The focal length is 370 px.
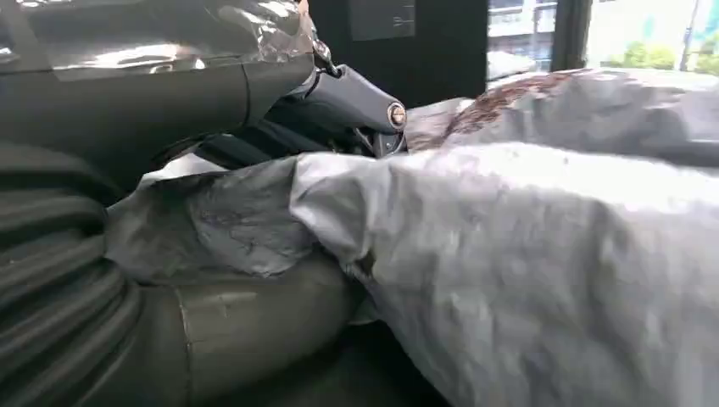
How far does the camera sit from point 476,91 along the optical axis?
32.0 centimetres

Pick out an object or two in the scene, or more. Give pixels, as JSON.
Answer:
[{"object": "parcel", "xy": [526, 255]}]

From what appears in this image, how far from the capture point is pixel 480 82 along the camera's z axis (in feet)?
1.035

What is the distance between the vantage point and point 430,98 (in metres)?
0.333
